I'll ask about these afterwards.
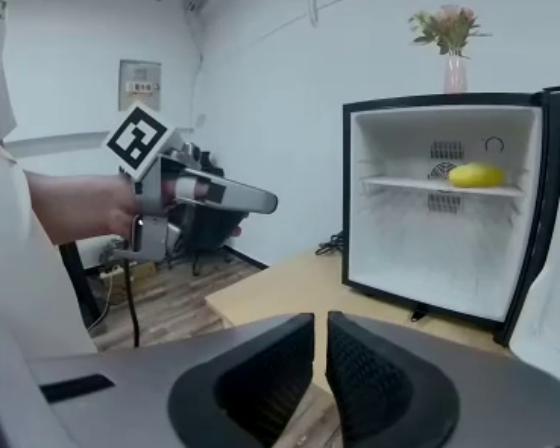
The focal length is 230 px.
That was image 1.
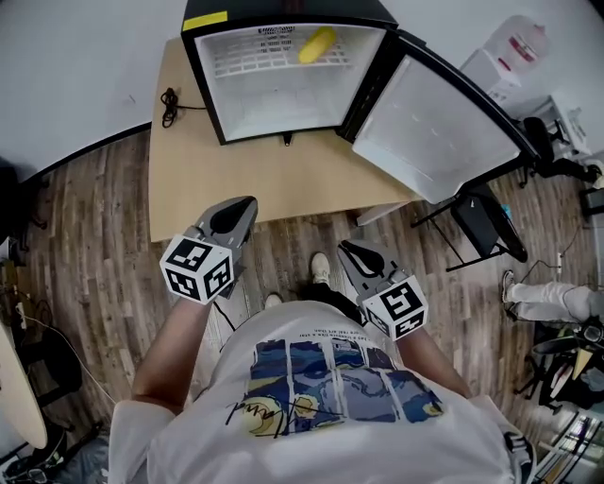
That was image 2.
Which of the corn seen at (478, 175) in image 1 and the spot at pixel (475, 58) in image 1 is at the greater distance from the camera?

The spot at pixel (475, 58) in image 1.

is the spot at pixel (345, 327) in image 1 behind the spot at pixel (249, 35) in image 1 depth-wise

No.

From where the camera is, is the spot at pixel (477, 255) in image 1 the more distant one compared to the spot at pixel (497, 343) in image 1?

Yes.

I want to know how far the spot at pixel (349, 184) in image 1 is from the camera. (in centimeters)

Roughly 49.2 centimeters.

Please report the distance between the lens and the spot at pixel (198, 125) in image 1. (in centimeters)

Roughly 256.7 centimeters.

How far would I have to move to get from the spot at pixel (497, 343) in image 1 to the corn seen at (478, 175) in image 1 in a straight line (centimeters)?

Roughly 35.0 centimeters.

